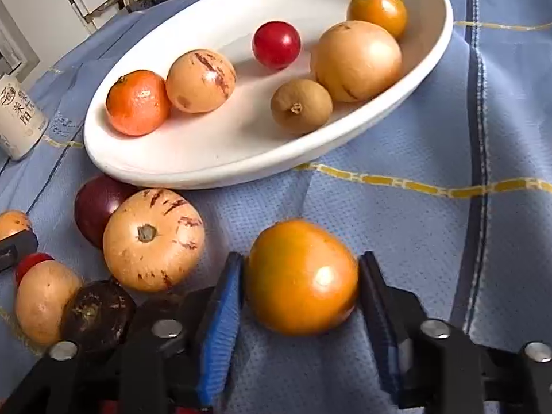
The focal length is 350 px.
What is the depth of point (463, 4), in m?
0.24
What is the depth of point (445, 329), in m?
0.07
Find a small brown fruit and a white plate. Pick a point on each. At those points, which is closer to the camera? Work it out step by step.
Small brown fruit: at (300, 103), depth ≈ 15.8 cm
White plate: at (236, 142), depth ≈ 19.0 cm
Depths: 15.8 < 19.0
Closer to the camera: small brown fruit
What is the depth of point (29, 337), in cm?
11.9
